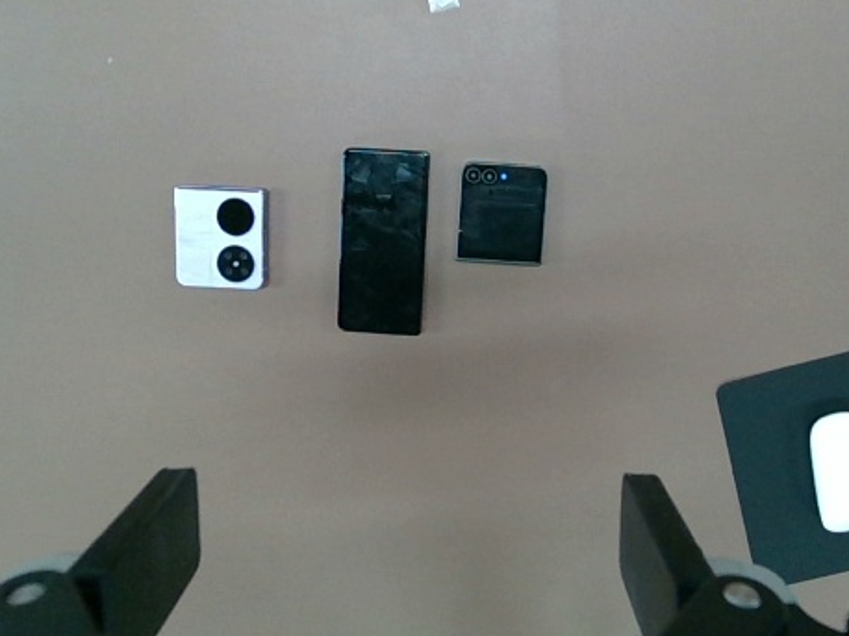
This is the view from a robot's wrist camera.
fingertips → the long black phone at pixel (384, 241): 45cm
